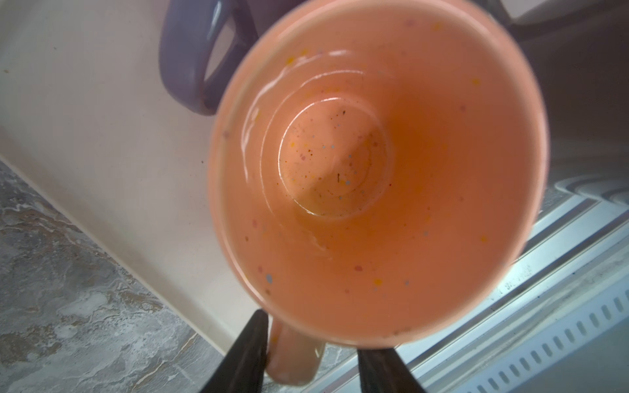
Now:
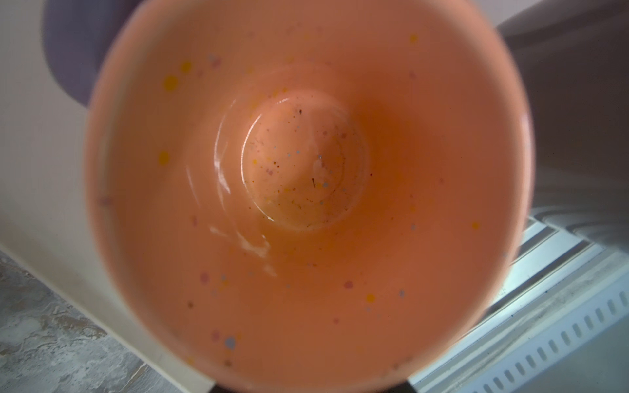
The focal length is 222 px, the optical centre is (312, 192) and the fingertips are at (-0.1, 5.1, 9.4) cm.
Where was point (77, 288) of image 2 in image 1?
[139, 265]
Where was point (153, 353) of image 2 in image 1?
[201, 323]
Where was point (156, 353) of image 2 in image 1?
[204, 323]
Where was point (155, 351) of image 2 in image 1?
[204, 321]
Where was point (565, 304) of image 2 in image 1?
[594, 285]
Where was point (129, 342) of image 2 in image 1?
[182, 313]
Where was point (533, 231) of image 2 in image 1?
[562, 211]
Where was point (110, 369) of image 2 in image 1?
[164, 340]
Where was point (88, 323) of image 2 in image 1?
[146, 298]
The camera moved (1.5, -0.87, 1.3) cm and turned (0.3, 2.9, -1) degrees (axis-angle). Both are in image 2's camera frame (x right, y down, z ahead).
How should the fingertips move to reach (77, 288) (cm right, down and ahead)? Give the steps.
In image 1: (139, 265)
Lens distortion: small
Corrected for the turn = (139, 265) rotated by (-0.3, -2.9, 1) degrees = (119, 266)
Disparity in x = 119 - 77 = 42 px
Pixels from centre = 119 - 312 = -193 px
Depth = (focal length * move right - pixels from centre * move ahead) / disparity = (222 * 1.5 - (-193) * 1.3) / 42 = (333 - (-250.9)) / 42 = 583.9 / 42 = 13.9 cm
Right of the camera ≈ -14.8 cm
Down from the camera ≈ 5.7 cm
Offset = (right, down, depth) - fingertips = (-14.8, 5.7, 13.9) - (-0.1, 5.1, 9.4) = (-14.7, 0.6, 4.5) cm
Is that point where the fingertips would close? no
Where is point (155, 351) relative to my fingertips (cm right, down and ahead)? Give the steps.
In image 1: (204, 321)
Lens distortion: small
Corrected for the turn = (204, 321) rotated by (-0.3, -2.9, 1) degrees = (187, 324)
Disparity in x = 187 - 155 = 32 px
Pixels from centre = 187 - 312 = -125 px
Depth = (focal length * move right - pixels from centre * move ahead) / disparity = (222 * 1.5 - (-125) * 1.3) / 32 = (333 - (-162.5)) / 32 = 495.5 / 32 = 15.5 cm
Right of the camera ≈ -11.0 cm
Down from the camera ≈ 10.4 cm
Offset = (right, down, depth) - fingertips = (-11.0, 10.4, 15.5) - (-0.1, 5.1, 9.4) = (-10.9, 5.3, 6.1) cm
Is that point where the fingertips would close? no
